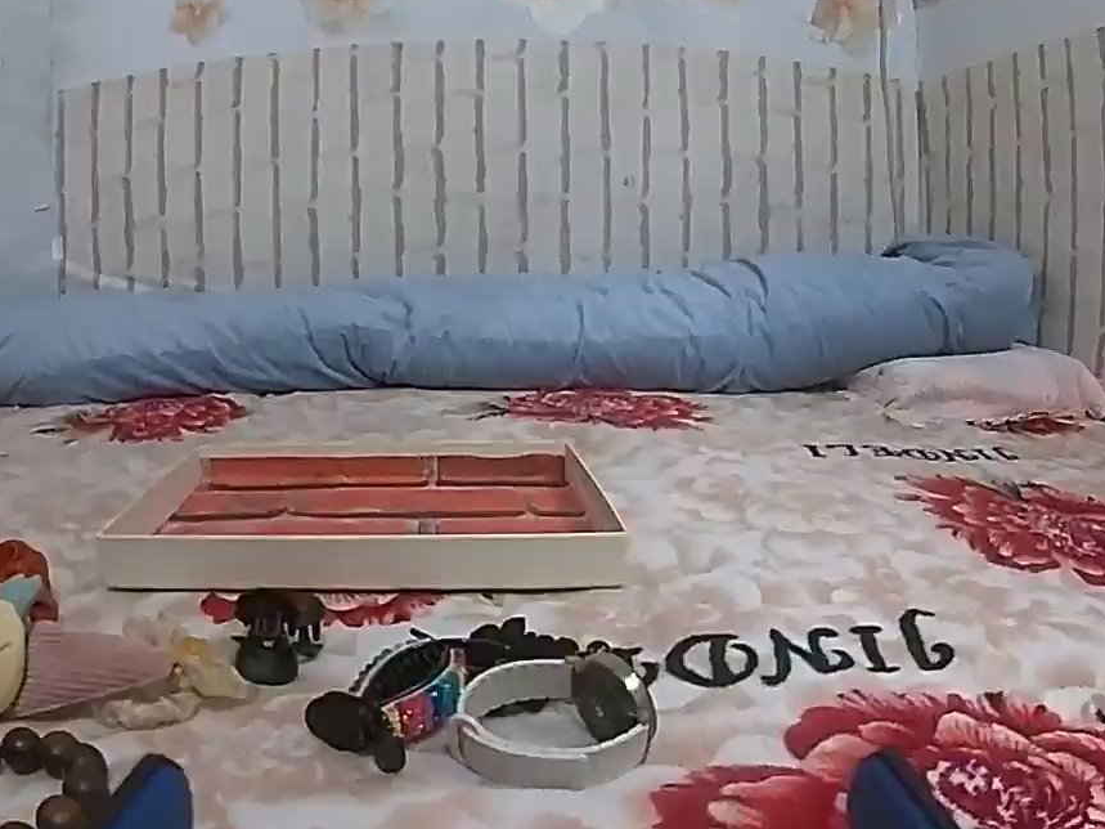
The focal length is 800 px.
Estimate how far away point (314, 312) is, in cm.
109.6
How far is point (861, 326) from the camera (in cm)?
104.3
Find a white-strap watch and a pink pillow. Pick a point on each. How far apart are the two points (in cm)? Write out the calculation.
White-strap watch: at (602, 685), depth: about 30.7 cm
Pink pillow: at (1002, 382), depth: about 96.7 cm
Offset across the image: about 70.9 cm
Depth offset = 96.7 - 30.7 = 66.0 cm
Distance = sqrt(offset across the image^2 + depth offset^2) = sqrt(70.9^2 + 66.0^2) = 96.9 cm
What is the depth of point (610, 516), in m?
0.516
